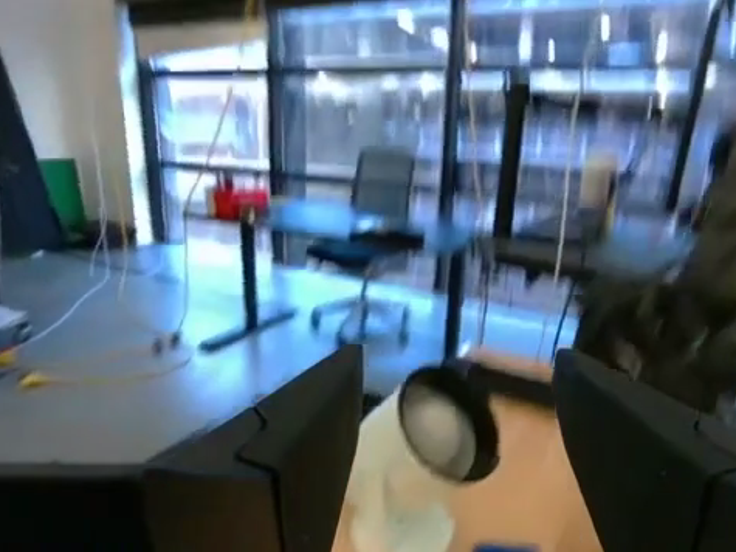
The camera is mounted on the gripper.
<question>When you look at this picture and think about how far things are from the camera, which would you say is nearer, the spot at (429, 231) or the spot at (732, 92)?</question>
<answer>The spot at (429, 231).</answer>
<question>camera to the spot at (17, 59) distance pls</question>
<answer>4.40 m.</answer>
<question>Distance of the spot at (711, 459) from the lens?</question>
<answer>0.06 m.</answer>
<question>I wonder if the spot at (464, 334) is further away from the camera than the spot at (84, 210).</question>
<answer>No.</answer>
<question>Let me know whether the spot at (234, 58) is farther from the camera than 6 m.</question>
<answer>No.</answer>
